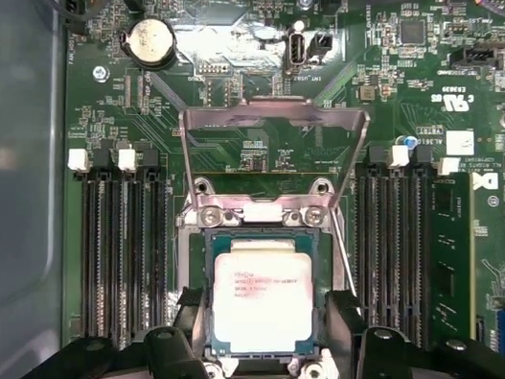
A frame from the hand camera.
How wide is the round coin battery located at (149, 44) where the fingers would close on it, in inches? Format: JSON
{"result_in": 0.9}

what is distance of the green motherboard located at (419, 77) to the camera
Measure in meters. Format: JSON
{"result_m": 0.182}

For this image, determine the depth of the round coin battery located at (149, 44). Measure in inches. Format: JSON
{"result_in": 6.8}

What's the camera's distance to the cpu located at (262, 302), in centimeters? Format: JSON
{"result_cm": 16.8}

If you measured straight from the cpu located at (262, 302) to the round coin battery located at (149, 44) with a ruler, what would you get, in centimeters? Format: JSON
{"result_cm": 12.7}

